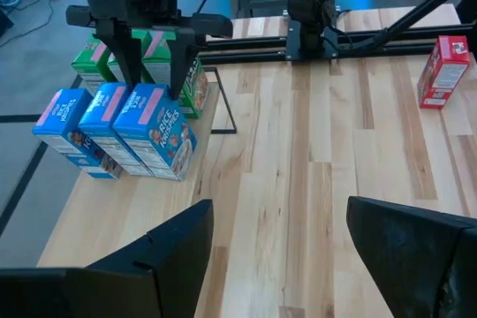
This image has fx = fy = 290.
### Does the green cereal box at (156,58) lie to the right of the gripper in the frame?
No

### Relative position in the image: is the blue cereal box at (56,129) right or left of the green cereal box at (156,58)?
Left

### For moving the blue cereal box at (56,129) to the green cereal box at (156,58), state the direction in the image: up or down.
Up

